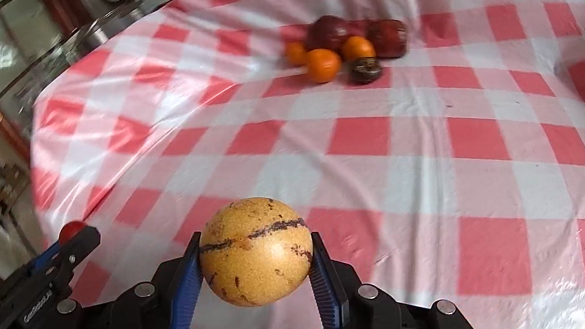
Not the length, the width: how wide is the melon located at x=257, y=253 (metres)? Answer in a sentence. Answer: I'd say 0.045 metres.
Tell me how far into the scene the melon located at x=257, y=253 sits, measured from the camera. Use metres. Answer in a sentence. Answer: I'd estimate 0.094 metres.
